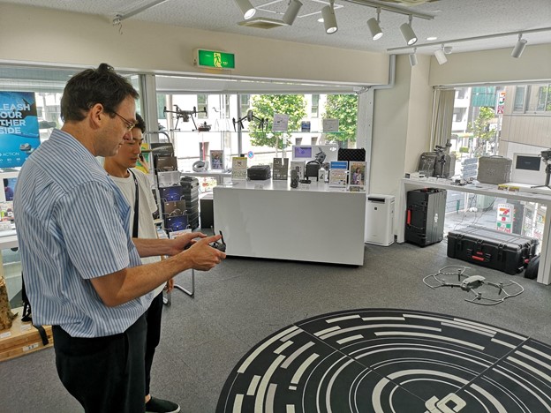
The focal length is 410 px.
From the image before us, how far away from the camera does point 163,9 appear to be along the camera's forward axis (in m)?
3.50

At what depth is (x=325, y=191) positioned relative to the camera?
4711 mm

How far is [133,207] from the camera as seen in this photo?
2232 millimetres

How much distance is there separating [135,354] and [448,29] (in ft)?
13.6

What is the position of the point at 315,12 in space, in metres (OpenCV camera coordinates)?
(0.35, -1.68, 3.58)

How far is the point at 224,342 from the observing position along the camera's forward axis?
3.24m

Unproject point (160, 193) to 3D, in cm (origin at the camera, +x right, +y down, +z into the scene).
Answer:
(-119, -13, 427)

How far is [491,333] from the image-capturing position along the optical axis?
3381mm

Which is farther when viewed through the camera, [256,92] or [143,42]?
[256,92]

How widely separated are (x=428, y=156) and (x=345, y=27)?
2459mm

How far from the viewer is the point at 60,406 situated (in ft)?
8.30

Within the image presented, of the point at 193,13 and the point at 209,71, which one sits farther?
the point at 209,71

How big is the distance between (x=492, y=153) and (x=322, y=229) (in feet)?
9.86

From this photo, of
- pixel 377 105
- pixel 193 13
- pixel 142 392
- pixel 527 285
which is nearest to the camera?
pixel 142 392

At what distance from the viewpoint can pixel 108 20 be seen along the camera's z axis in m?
3.79

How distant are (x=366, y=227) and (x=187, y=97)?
361 centimetres

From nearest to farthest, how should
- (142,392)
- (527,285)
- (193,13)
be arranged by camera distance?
(142,392), (193,13), (527,285)

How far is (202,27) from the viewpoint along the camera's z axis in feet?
13.9

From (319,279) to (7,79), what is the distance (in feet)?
11.6

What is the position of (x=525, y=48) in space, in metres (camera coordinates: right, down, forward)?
(3.01, -1.90, 4.96)

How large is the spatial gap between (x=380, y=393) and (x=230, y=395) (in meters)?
0.95

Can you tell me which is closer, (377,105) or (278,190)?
(278,190)

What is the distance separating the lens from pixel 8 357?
303cm
